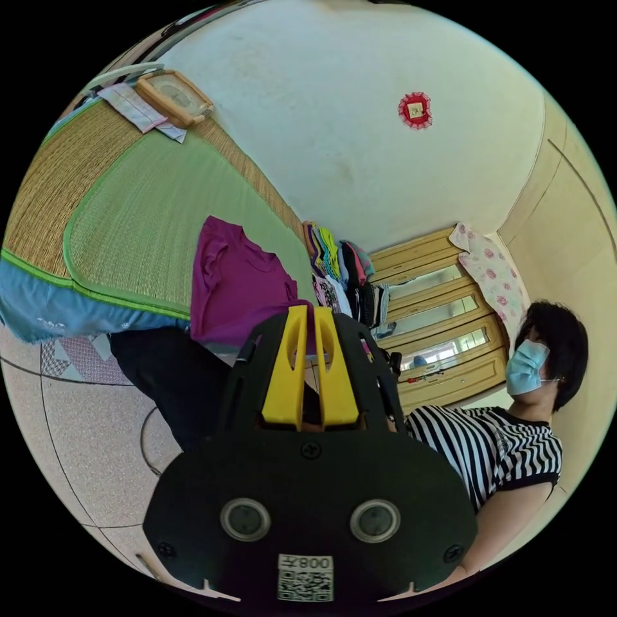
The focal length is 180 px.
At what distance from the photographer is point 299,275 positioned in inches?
47.53

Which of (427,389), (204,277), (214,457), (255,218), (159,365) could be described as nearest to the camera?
(214,457)

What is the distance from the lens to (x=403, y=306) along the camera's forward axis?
2.13m

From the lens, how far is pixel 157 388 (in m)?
0.26

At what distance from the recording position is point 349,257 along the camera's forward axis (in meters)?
2.00

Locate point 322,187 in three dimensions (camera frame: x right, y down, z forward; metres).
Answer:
(0.094, -1.107, 1.337)

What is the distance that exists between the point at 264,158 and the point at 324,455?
1.53 m

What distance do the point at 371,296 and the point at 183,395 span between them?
1874 mm

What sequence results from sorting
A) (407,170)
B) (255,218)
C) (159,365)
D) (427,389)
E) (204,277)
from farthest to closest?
(427,389)
(407,170)
(255,218)
(204,277)
(159,365)

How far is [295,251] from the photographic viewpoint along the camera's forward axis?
1.30 m

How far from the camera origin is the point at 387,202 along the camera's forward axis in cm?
158.5

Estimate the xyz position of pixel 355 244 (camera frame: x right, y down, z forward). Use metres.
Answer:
(0.517, -0.846, 2.040)

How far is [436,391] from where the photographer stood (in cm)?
174.9

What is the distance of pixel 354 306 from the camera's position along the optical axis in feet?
6.24

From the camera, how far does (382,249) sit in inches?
94.84

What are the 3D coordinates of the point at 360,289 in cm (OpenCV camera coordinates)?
(54.9, -28.5, 197.4)

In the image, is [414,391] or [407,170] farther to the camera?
[414,391]

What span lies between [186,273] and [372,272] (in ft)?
6.22

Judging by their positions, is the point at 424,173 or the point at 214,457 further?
the point at 424,173

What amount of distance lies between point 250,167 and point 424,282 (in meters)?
2.28

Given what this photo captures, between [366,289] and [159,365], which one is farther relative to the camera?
[366,289]

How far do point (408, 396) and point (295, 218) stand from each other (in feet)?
7.70

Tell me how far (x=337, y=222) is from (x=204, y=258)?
5.572 feet
